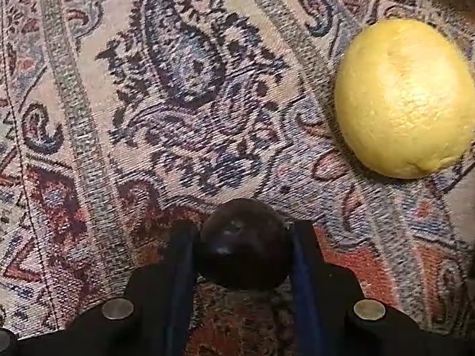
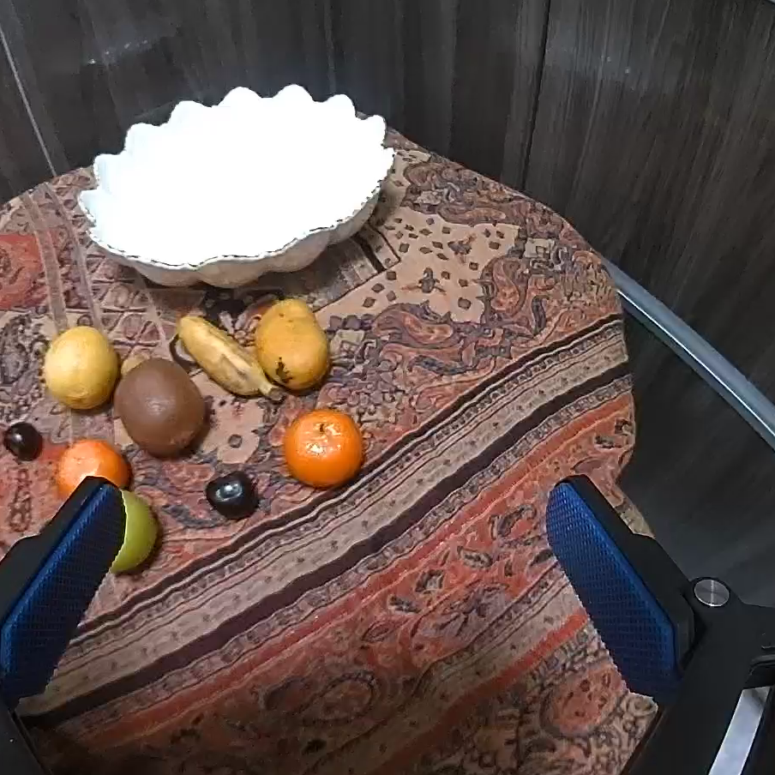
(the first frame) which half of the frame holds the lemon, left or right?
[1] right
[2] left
[1]
